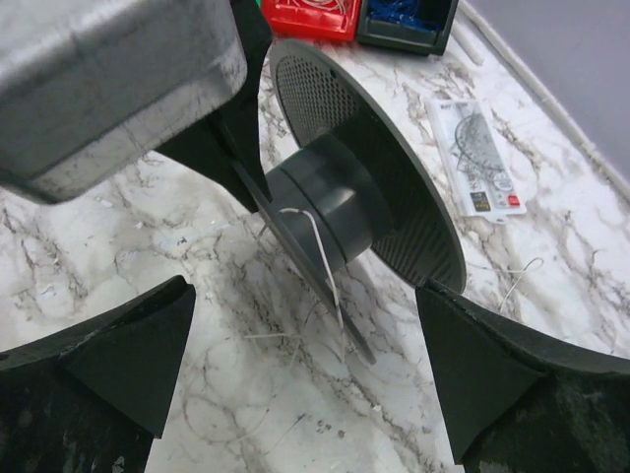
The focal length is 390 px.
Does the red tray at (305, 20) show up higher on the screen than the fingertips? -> Yes
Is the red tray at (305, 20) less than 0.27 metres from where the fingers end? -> No
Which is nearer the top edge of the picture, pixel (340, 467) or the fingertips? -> The fingertips
